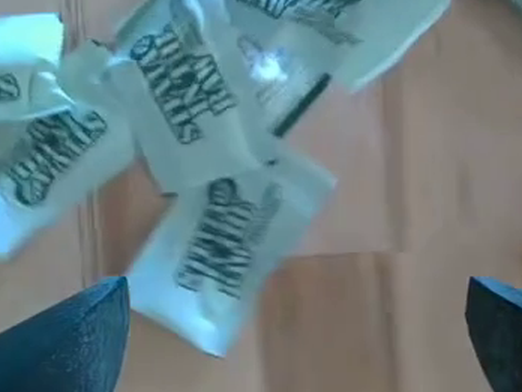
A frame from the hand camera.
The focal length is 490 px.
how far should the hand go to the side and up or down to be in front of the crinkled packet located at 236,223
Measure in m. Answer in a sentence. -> Depth aside, aligning with the crinkled packet located at 236,223 needs a move of 0.016 meters to the left and 0.006 meters up.
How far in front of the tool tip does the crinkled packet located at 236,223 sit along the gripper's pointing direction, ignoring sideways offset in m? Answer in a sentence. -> In the pointing direction, the distance still to close between the jaws and the crinkled packet located at 236,223 is 0.027 meters.
